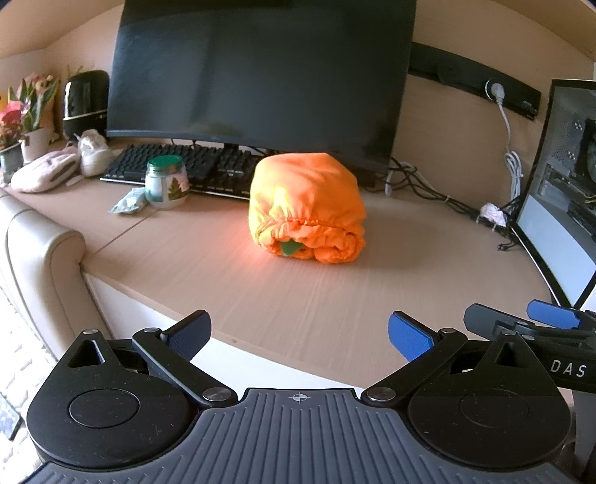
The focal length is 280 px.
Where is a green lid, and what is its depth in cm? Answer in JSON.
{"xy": [165, 162], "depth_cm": 41.4}
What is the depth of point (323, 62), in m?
0.41
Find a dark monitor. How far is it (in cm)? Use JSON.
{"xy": [261, 75], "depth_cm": 44.4}
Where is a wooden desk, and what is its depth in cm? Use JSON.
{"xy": [298, 298], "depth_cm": 31.6}
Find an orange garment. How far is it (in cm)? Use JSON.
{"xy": [306, 209], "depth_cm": 33.6}
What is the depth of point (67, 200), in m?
0.43
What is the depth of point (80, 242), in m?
0.30
